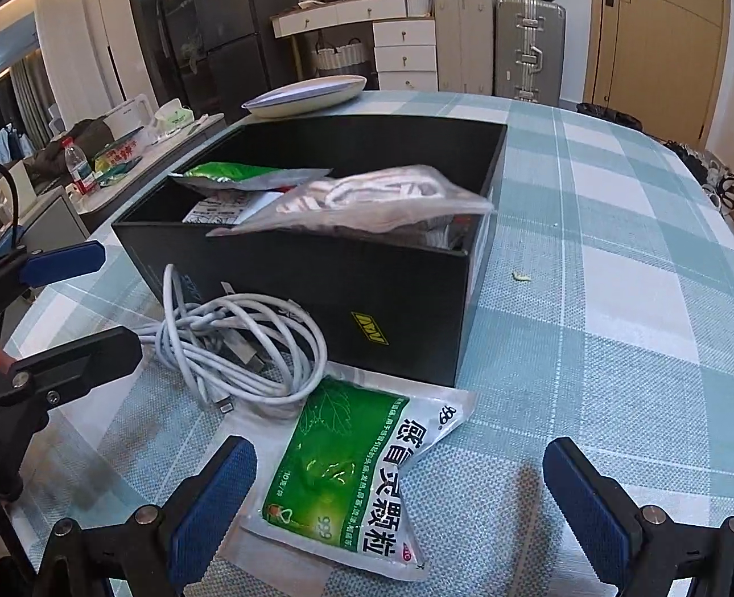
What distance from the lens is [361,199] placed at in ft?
0.332

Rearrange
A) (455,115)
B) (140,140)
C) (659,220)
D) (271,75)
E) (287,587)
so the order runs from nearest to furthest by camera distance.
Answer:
(287,587), (659,220), (455,115), (140,140), (271,75)

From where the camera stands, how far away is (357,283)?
0.105m

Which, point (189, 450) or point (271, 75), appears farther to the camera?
point (271, 75)

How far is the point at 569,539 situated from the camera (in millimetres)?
87

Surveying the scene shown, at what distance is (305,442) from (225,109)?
2.753m

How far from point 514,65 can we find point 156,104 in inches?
115.88

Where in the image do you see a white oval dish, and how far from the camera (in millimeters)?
(303, 94), 422 millimeters

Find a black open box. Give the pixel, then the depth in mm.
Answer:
(293,273), 112 mm

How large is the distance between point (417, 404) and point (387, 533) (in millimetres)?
49

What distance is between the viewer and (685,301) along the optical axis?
152 mm

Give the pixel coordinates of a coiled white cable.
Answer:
(242, 341)

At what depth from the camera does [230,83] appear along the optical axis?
1998 mm

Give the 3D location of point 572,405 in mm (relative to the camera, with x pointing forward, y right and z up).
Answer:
(124, 87, -43)

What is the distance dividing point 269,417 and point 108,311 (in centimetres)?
18.3

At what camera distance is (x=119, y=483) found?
124 mm

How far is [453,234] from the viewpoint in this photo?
0.321 feet

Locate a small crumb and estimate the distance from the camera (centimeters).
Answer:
[520,276], 18.0 centimeters

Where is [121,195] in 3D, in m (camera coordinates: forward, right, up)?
(0.753, -0.674, 0.304)

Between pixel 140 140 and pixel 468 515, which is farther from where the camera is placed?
pixel 140 140

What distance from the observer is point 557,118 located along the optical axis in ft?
1.273
